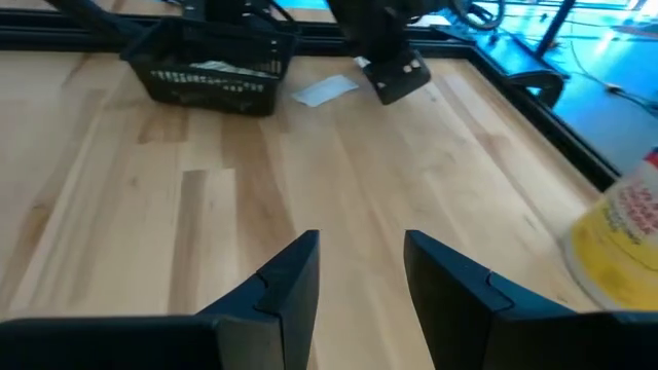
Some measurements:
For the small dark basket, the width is 15.4 cm.
